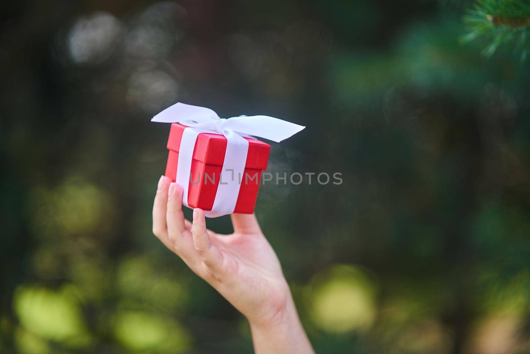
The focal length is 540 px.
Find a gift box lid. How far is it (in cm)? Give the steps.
Location: (218, 148)
Edge pixels: (169, 138), (268, 158)
Apparent span = sqrt((268 - 169)^2 + (158 - 138)^2) = 101 px
True span: about 8.1 cm
Depth = focal length * true span / apparent span = 540 * 8.1 / 101 = 43.3 cm
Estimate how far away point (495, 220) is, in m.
0.583
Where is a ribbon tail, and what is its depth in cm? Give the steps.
Location: (263, 127)
Edge pixels: (223, 123), (304, 127)
Apparent span = sqrt((304 - 223)^2 + (127 - 123)^2) = 81 px
True span: about 6.8 cm
Depth = focal length * true span / apparent span = 540 * 6.8 / 81 = 45.3 cm
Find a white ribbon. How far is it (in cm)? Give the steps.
Location: (233, 146)
Edge pixels: (179, 151), (304, 127)
Apparent span = sqrt((304 - 179)^2 + (151 - 127)^2) = 127 px
True span: about 10.7 cm
Depth = focal length * true span / apparent span = 540 * 10.7 / 127 = 45.5 cm
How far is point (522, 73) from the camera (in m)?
0.513
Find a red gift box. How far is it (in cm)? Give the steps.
Location: (214, 168)
Edge pixels: (167, 148), (258, 183)
Apparent span = sqrt((258 - 167)^2 + (183 - 148)^2) = 97 px
True span: about 8.0 cm
Depth = focal length * true span / apparent span = 540 * 8.0 / 97 = 44.5 cm
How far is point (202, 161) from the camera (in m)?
0.429
